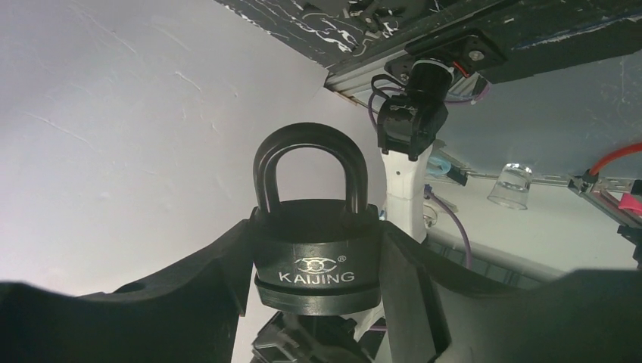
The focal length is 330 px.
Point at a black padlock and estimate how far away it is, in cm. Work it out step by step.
Location: (317, 234)
Edge pixels: (250, 219), (378, 219)
Apparent size = 378 - 250 = 128 px
True size: about 5.4 cm
Distance = focal length * true size / apparent size = 330 * 5.4 / 128 = 13.9 cm
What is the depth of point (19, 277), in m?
0.57
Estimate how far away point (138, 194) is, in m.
0.64
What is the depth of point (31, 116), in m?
0.56
